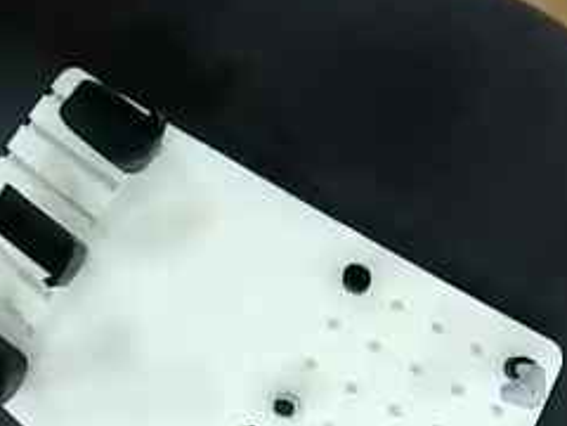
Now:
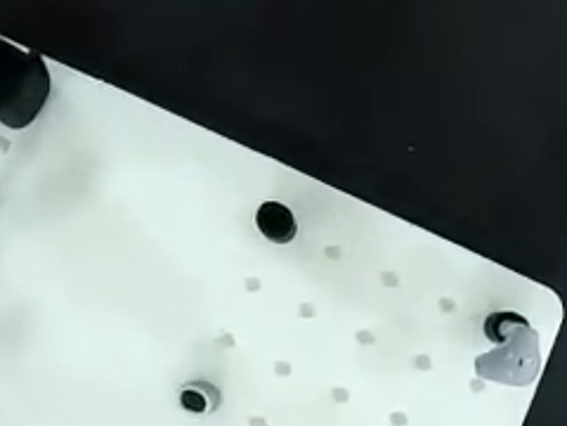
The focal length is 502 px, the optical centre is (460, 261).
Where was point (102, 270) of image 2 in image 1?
[206, 300]
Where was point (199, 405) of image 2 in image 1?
[288, 411]
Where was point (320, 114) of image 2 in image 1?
[387, 195]
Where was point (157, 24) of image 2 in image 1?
[251, 100]
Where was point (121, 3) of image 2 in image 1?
[218, 75]
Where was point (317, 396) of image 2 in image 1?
[377, 410]
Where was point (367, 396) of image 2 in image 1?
[414, 412]
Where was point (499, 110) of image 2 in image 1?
[523, 201]
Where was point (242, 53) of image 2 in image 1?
[325, 137]
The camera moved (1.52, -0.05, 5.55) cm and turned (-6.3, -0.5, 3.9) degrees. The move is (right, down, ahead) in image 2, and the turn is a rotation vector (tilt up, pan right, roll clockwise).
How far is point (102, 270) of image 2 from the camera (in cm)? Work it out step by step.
Same point in image 1: (206, 300)
Lens distortion: too large to triangulate
Depth ≈ 13.4 cm
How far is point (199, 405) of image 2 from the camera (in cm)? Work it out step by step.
Same point in image 1: (288, 411)
Lens distortion: too large to triangulate
Depth ≈ 12.9 cm
